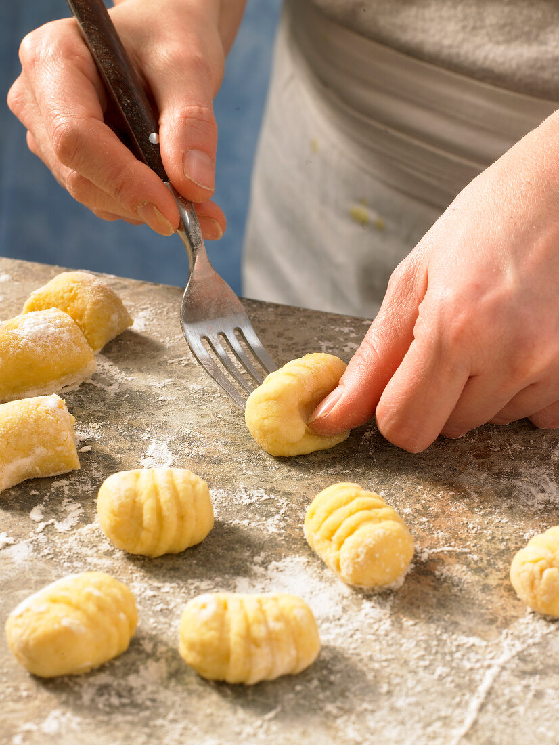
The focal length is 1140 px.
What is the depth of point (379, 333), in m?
0.324
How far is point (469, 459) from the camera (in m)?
0.327
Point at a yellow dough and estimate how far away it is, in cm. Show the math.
Location: (247, 635)
Edge pixels: (180, 635), (319, 637)
Size in the image = √((319 − 180)² + (637 − 635)²) = 139 px
Actual size ≈ 3.2 cm
Depth = focal length × actual size / size in the image = 1140 × 3.2 / 139 = 26.2 cm
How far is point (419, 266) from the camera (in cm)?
32.0
